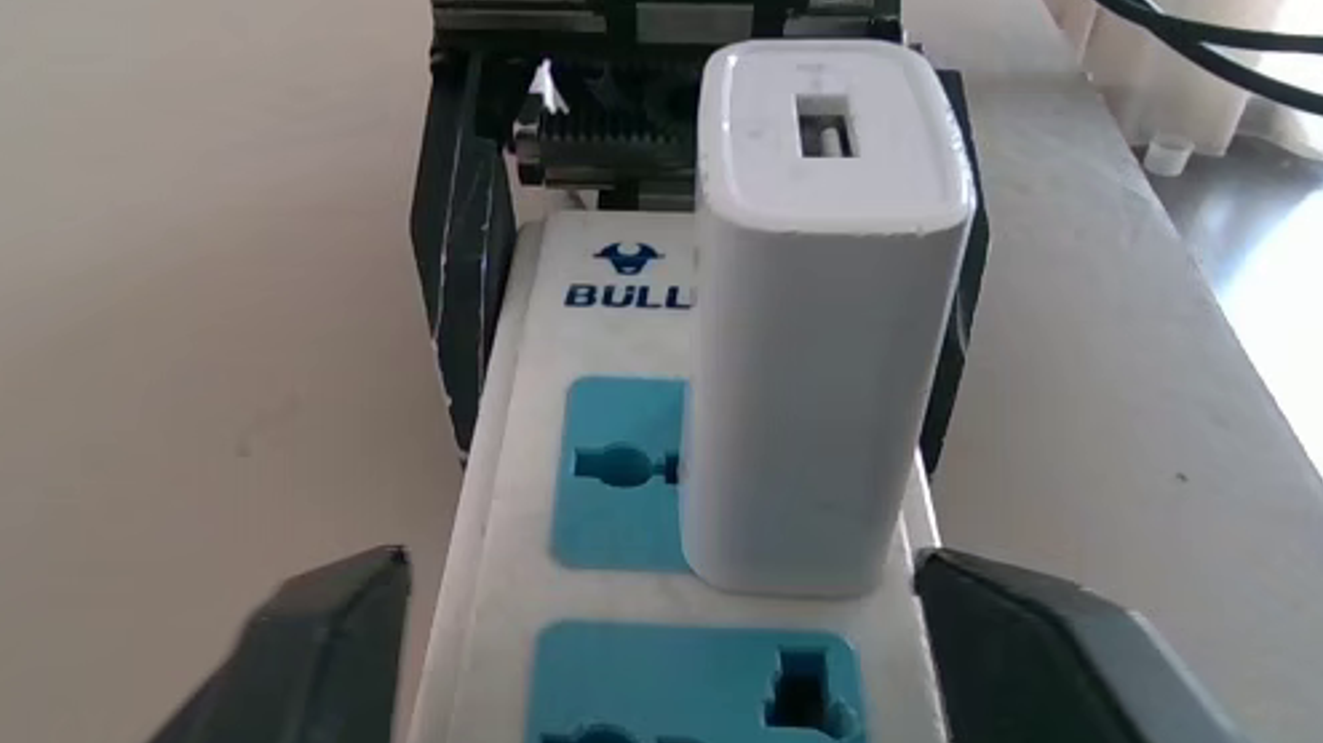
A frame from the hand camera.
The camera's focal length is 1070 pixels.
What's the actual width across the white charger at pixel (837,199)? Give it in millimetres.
21 mm

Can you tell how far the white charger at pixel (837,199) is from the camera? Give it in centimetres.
8.4 cm

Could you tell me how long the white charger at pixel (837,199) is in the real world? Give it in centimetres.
5.3 cm

